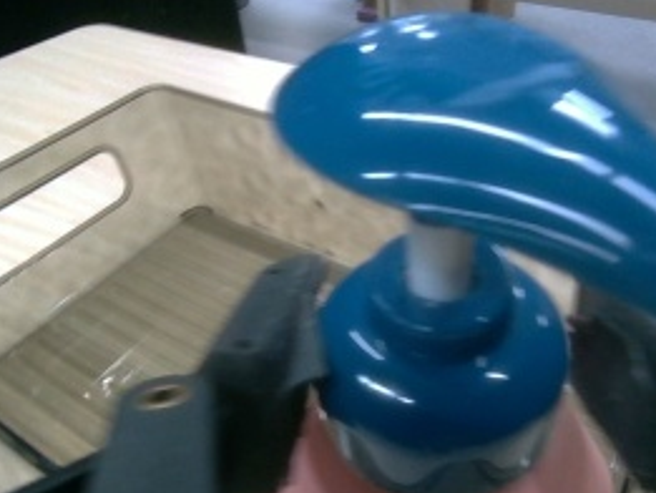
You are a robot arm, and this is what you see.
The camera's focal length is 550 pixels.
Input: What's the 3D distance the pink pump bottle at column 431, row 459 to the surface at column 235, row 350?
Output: 26 mm
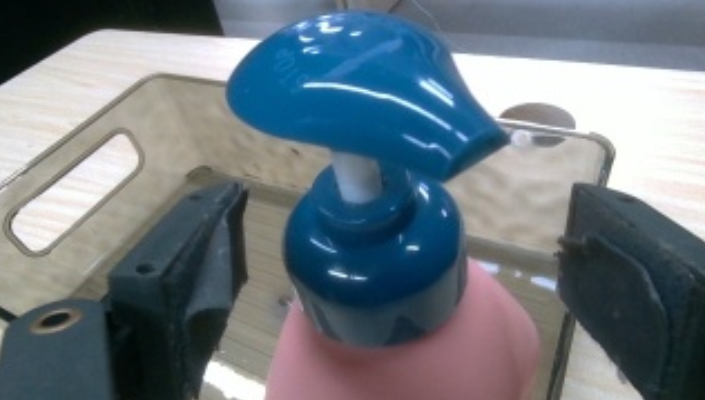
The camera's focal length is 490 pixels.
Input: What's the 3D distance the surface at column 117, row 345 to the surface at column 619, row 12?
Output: 1935 mm
